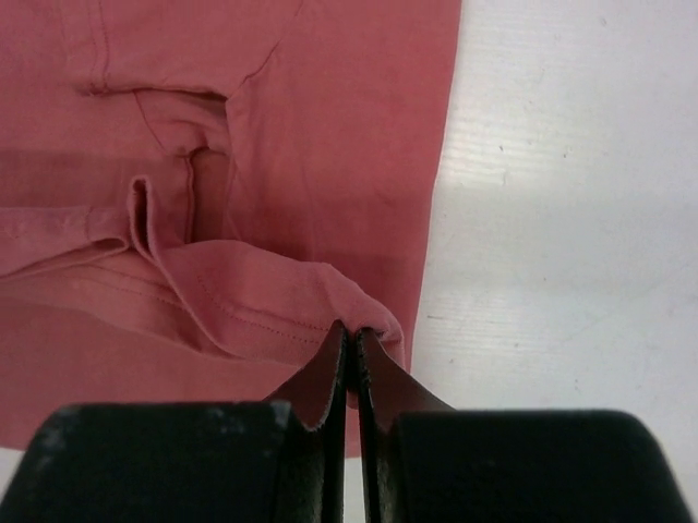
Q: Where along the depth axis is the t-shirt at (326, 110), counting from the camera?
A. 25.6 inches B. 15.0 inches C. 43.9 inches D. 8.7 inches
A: D
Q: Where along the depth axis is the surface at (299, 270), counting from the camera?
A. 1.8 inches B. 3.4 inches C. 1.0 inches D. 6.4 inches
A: D
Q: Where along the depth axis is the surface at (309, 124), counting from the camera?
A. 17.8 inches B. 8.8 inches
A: B
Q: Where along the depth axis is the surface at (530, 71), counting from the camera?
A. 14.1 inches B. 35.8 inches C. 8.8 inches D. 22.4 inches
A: C
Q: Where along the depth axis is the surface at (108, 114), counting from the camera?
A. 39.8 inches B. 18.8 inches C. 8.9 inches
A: C
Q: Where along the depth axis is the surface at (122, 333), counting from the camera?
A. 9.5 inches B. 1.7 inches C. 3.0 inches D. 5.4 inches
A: A
